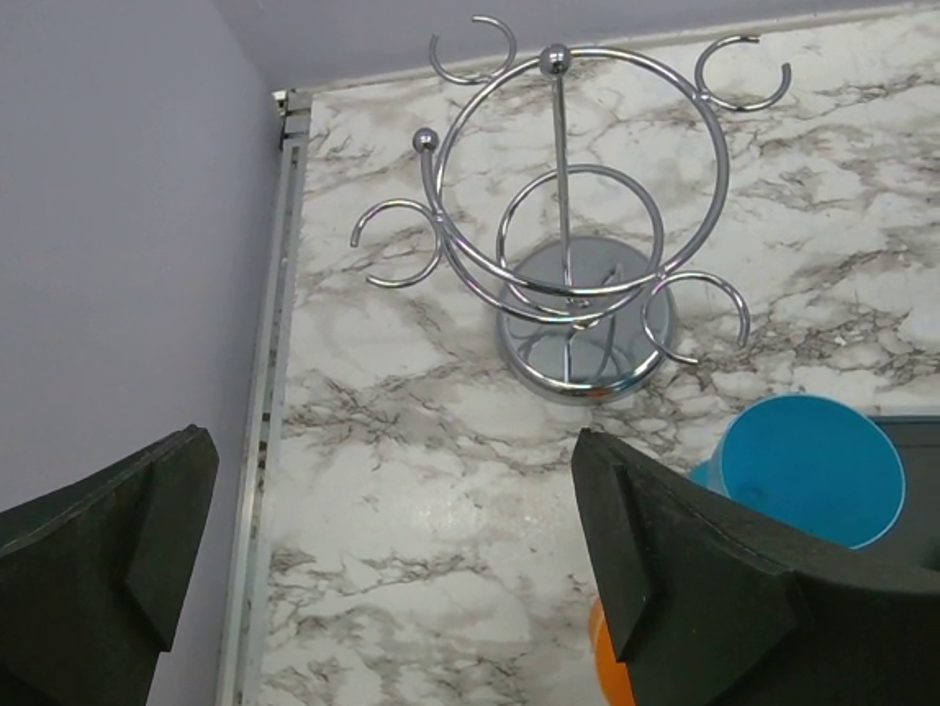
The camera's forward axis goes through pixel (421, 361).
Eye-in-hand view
What would the camera-frame (x forward, y left, z up) coordinates of the blue cup be, in metres, if you shifted the origin to the gripper's fingertips? (0.223, -0.228, -0.038)
